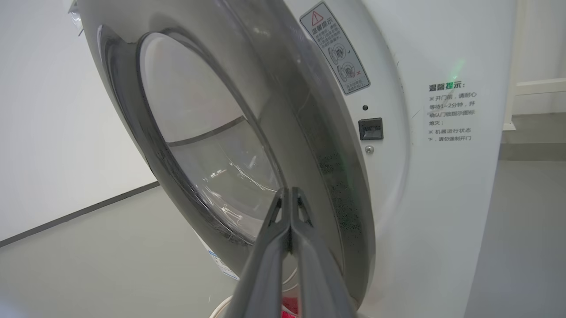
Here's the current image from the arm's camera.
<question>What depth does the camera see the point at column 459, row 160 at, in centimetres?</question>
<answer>About 19.3 centimetres.</answer>
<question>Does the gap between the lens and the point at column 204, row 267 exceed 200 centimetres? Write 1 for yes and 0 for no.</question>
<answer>0</answer>
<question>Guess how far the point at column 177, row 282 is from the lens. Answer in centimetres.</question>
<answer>About 82.7 centimetres.</answer>
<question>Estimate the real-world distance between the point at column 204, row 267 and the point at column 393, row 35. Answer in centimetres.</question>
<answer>About 91.3 centimetres.</answer>
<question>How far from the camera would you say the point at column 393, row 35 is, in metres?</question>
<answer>About 0.183 metres.</answer>
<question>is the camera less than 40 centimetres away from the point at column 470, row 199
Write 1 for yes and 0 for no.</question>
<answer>1</answer>
